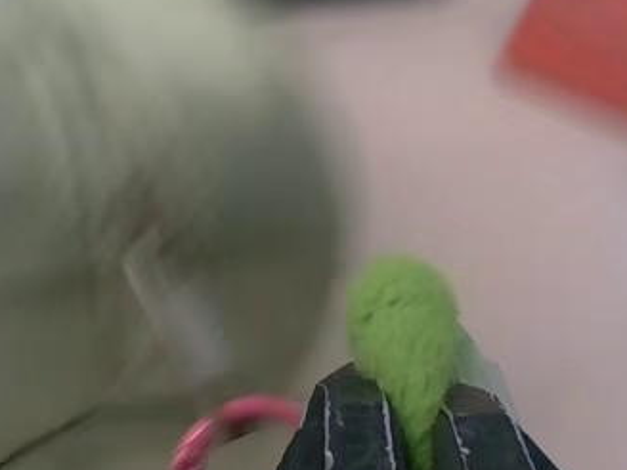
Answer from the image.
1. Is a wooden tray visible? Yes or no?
no
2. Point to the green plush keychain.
(404, 316)
